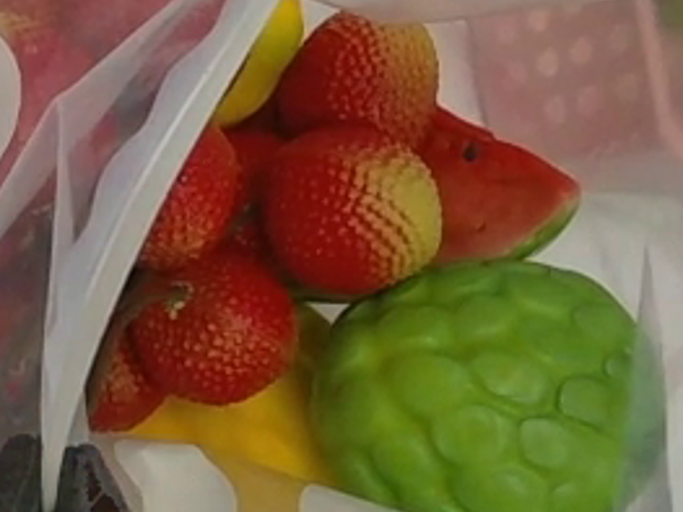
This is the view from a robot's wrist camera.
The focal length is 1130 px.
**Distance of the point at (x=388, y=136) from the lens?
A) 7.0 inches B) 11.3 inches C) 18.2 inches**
B

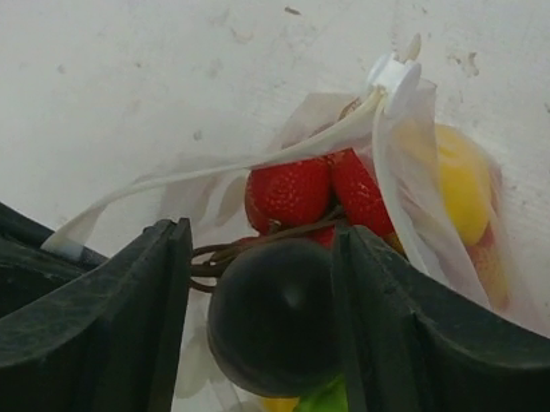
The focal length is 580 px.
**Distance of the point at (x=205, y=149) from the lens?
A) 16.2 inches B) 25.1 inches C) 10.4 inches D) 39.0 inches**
A

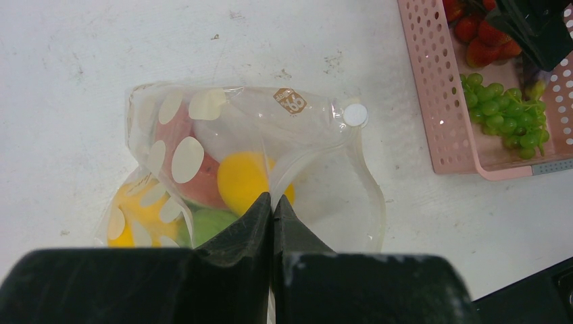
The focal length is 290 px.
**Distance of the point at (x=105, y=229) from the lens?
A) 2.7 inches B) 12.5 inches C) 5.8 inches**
B

